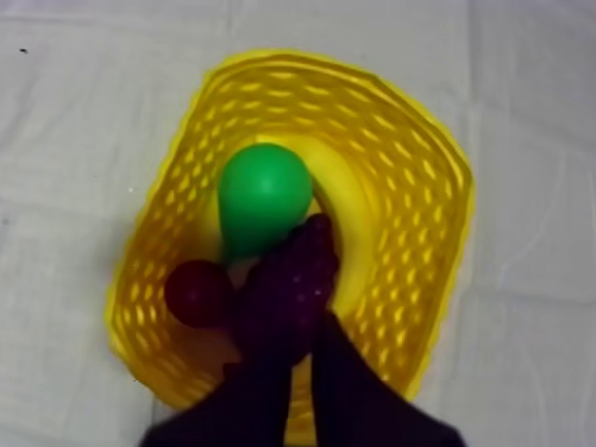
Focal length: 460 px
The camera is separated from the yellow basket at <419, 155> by 30 cm.
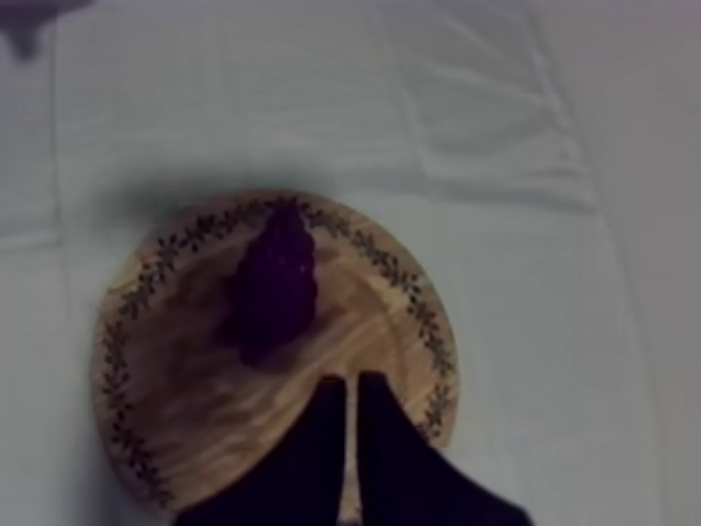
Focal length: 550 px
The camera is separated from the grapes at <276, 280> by 40 cm.
